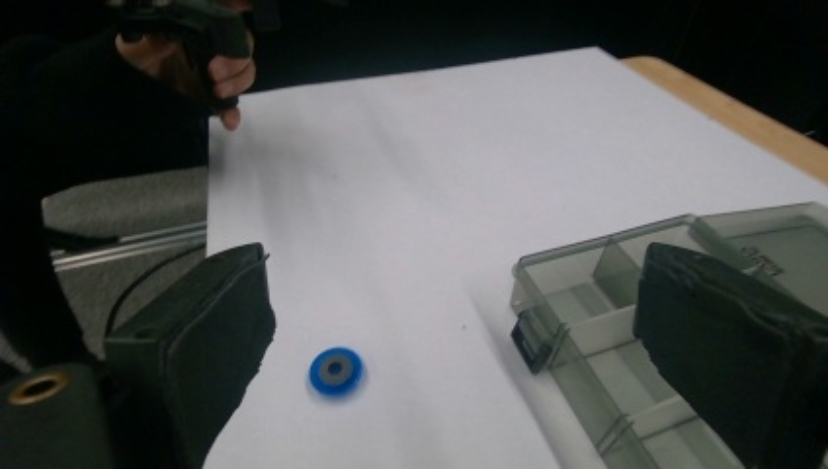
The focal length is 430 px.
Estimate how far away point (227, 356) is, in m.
0.07
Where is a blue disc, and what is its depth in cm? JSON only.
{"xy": [336, 364], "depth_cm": 23.5}
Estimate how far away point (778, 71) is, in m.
1.18
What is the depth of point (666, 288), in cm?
8.1
